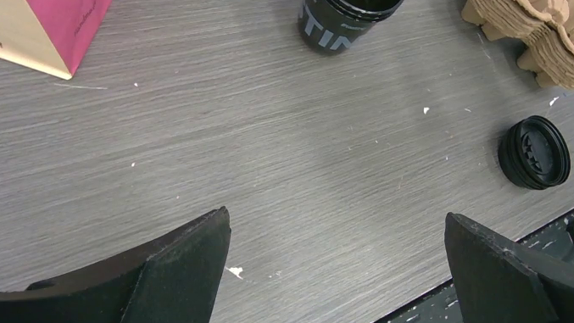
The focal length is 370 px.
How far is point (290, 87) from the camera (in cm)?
38.1
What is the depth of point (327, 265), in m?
0.36
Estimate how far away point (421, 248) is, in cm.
40.5
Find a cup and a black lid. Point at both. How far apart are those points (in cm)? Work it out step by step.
Cup: at (336, 16), depth ≈ 31.8 cm
Black lid: at (533, 153), depth ≈ 46.7 cm
Difference across the image ≈ 27.4 cm
Depth difference = 46.7 - 31.8 = 14.9 cm
Distance = sqrt(difference across the image^2 + depth difference^2) = sqrt(27.4^2 + 14.9^2) = 31.2 cm
